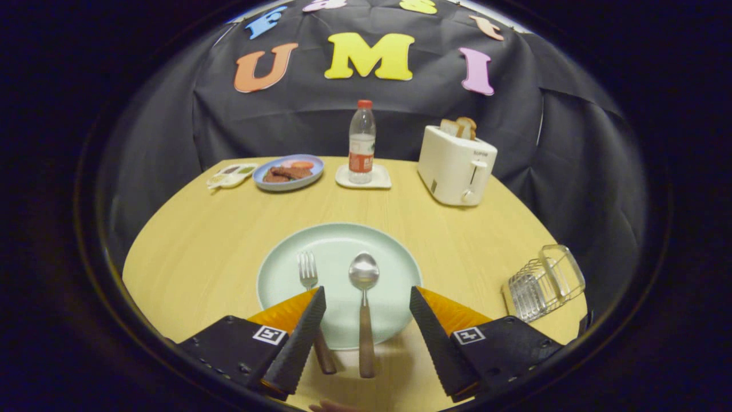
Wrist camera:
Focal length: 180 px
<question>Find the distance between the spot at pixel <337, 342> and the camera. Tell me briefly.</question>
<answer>That's 143 millimetres.</answer>
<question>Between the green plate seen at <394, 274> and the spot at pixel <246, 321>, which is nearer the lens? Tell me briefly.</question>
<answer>The spot at pixel <246, 321> is the nearer one.</answer>
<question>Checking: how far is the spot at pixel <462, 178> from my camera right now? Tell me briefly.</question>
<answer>340 millimetres.</answer>
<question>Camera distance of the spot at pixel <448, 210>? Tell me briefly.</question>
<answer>Depth: 385 millimetres.</answer>
